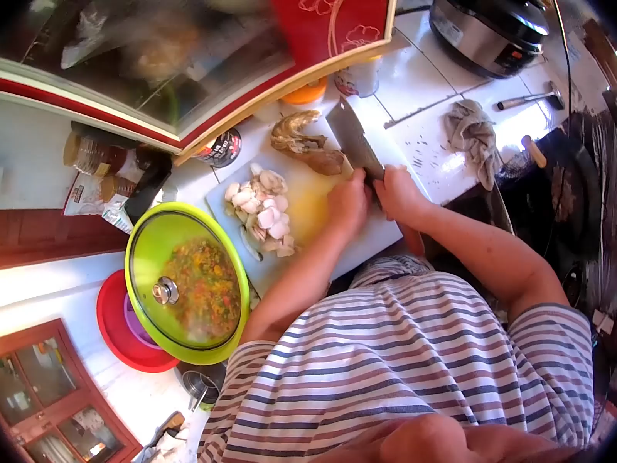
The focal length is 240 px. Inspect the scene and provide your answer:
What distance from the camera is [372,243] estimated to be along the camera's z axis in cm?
46.6

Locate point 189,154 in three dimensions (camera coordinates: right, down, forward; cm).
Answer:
(-21.3, -13.8, 37.2)

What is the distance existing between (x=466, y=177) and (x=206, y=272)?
611mm

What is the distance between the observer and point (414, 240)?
1.202 ft

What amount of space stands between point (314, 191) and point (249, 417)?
0.404m

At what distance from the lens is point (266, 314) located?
1.064ft

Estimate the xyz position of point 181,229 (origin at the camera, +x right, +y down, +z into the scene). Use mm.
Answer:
(-321, -5, 541)

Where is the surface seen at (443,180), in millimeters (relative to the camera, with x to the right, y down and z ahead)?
(290, -110, 440)

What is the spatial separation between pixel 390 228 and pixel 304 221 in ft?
0.580

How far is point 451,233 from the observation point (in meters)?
0.286

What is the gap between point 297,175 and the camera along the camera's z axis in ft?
1.587

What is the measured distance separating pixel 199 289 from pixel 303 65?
504 millimetres

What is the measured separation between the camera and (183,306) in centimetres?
50.4

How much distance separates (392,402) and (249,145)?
518 mm

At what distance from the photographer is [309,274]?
35.3 centimetres

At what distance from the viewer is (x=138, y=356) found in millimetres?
1172

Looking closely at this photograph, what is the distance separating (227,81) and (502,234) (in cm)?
46.4

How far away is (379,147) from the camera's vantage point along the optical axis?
0.452 m
